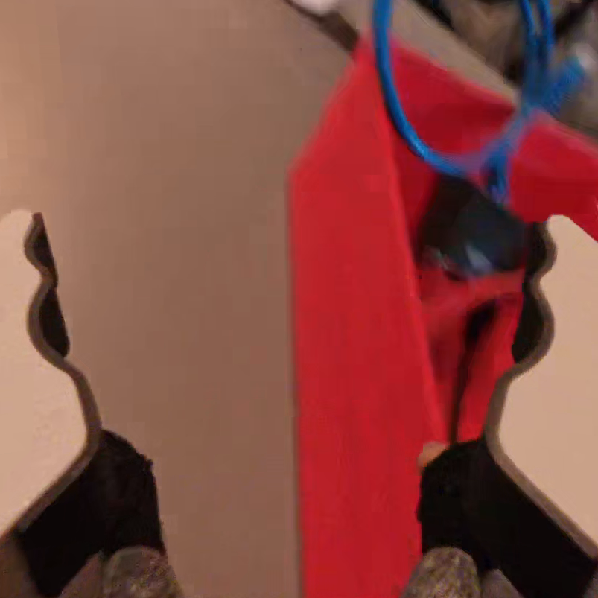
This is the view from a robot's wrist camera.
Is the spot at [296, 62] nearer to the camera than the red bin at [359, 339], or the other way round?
The closer one is the red bin at [359, 339].

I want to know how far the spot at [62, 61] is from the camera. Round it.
32cm, roughly.

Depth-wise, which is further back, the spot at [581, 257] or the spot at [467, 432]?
The spot at [467, 432] sits farther back.

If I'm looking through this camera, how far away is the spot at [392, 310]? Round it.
Somewhere near 22cm.

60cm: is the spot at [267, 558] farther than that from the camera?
Nope

